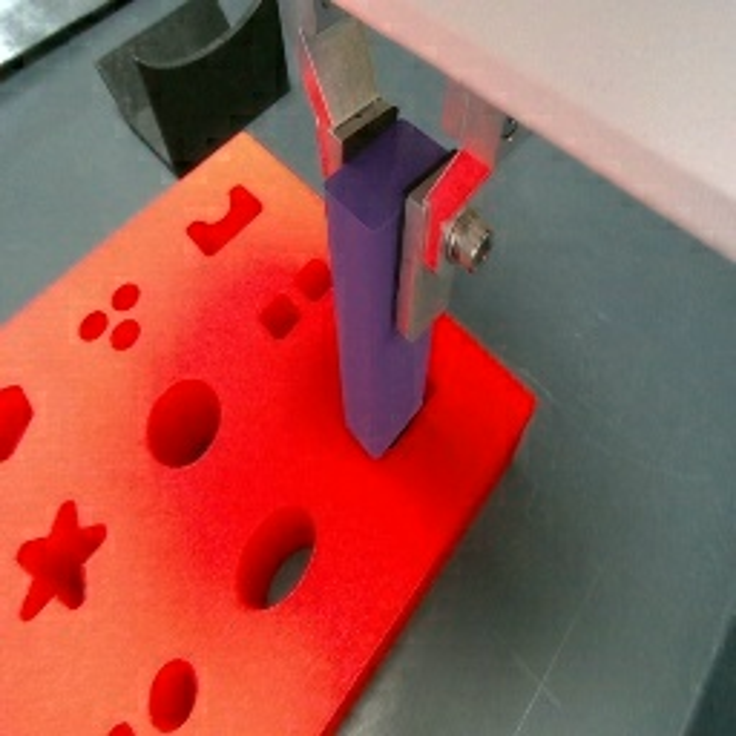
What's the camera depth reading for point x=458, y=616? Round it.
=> Point x=458, y=616 sits about 0.22m away.
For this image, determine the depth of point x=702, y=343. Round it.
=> Roughly 0.28m from the viewpoint.
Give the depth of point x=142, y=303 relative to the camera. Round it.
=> I'd estimate 0.25m.
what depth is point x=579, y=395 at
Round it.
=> Its depth is about 0.27m.
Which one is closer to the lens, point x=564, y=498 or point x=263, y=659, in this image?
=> Point x=263, y=659 is closest.
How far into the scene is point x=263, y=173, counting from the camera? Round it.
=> 0.28m.
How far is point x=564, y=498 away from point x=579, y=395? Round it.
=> Somewhere around 0.05m.
